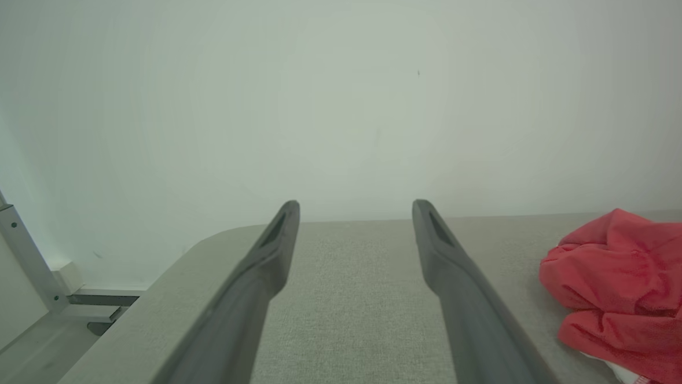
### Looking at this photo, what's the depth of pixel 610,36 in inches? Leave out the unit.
19.7

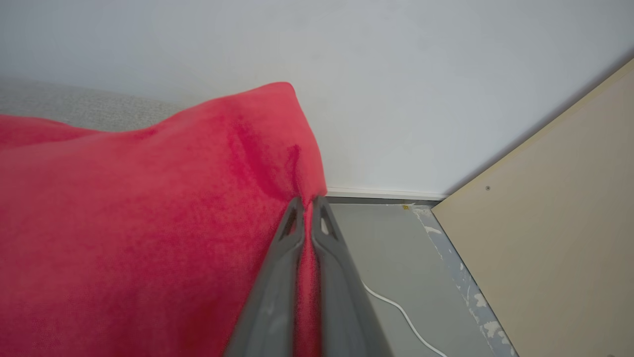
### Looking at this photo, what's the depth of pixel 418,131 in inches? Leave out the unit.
20.5

